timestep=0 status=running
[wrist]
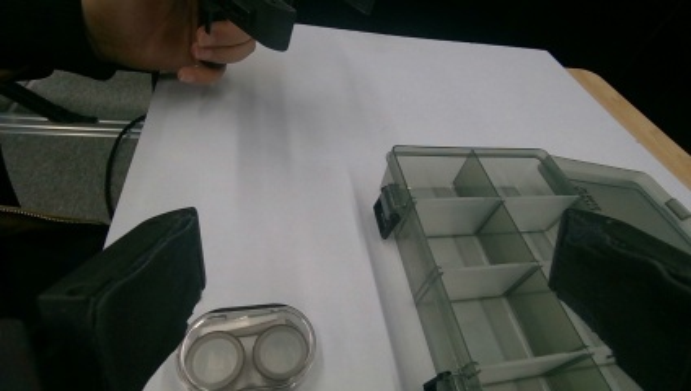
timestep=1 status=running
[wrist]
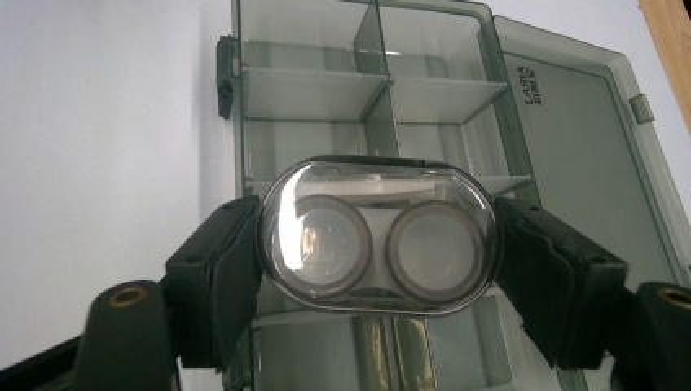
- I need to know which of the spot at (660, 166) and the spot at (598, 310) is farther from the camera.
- the spot at (660, 166)
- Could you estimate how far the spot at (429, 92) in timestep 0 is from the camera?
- around 386mm
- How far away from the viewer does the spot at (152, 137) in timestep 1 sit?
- around 165mm
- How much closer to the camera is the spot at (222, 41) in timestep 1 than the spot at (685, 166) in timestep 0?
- 257mm
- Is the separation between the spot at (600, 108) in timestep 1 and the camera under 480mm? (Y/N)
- Y
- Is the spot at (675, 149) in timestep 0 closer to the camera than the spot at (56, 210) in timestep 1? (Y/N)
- N
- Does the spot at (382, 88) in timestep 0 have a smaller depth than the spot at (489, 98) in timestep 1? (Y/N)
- N
